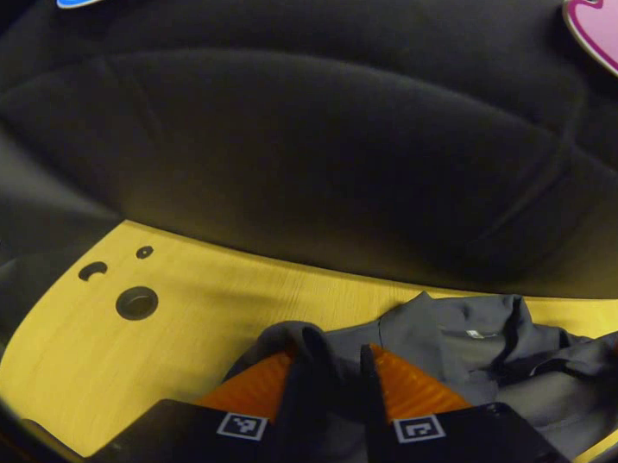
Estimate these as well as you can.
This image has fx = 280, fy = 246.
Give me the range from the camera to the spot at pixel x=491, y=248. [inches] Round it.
9 inches
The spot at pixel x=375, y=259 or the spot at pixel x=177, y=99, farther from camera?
the spot at pixel x=375, y=259
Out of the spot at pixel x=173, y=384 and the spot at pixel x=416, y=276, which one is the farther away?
the spot at pixel x=416, y=276
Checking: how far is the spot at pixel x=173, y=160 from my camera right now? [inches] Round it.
8 inches
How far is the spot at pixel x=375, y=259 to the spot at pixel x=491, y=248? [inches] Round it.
5 inches
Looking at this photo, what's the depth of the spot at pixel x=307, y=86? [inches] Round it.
5 inches
